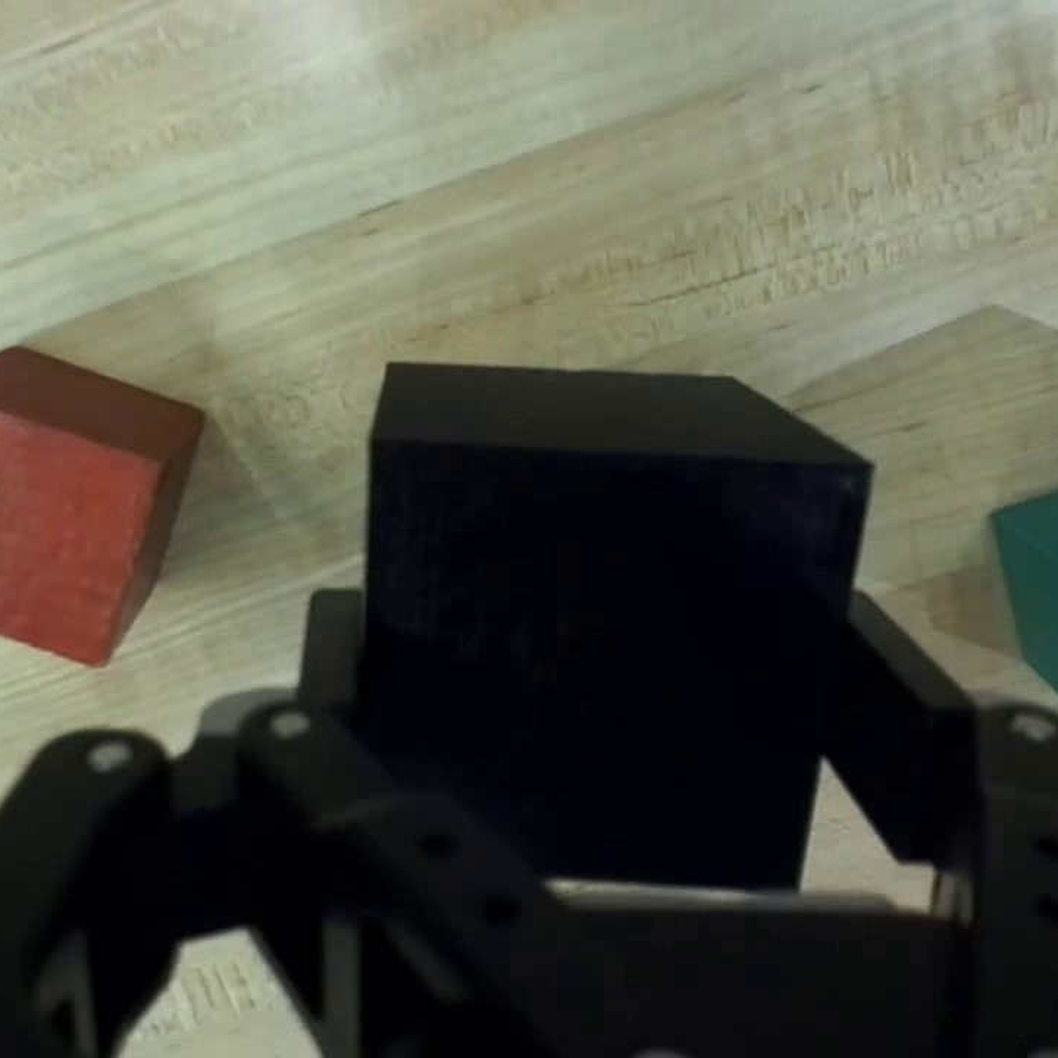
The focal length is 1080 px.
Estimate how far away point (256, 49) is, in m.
0.240
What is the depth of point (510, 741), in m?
0.152
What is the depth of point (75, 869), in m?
0.095
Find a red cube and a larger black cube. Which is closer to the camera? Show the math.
Red cube: at (56, 450), depth ≈ 22.2 cm
Larger black cube: at (617, 512), depth ≈ 14.2 cm
Comparison: 14.2 < 22.2
Closer: larger black cube
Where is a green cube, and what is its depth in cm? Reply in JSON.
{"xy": [1055, 526], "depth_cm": 24.8}
